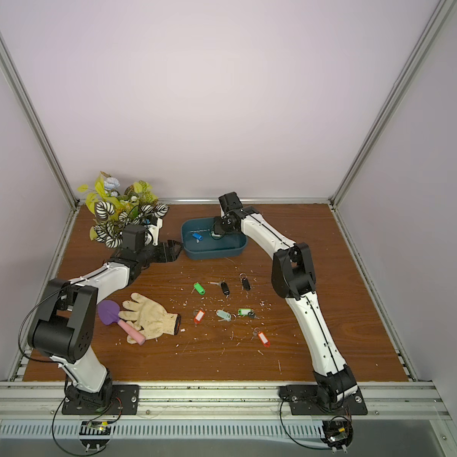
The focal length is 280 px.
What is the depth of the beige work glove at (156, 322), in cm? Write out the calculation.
Endpoints: (131, 310), (180, 335)
Real size ≈ 18.1 cm
Size in pixels = √((180 - 131)² + (335 - 310)²) = 55 px
Distance = focal length × real size / size in pixels = 280 × 18.1 / 55 = 92.1 cm
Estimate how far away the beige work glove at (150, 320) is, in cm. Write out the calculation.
Endpoints: (143, 335), (158, 304)
Real size ≈ 10.8 cm
Size in pixels = √((158 - 143)² + (335 - 304)²) = 34 px
Distance = focal length × real size / size in pixels = 280 × 10.8 / 34 = 88.9 cm
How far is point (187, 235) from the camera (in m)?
1.11
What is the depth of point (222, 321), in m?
0.89
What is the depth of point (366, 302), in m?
0.94
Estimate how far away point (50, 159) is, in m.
1.07
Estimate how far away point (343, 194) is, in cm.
120.2
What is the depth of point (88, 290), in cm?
49.9
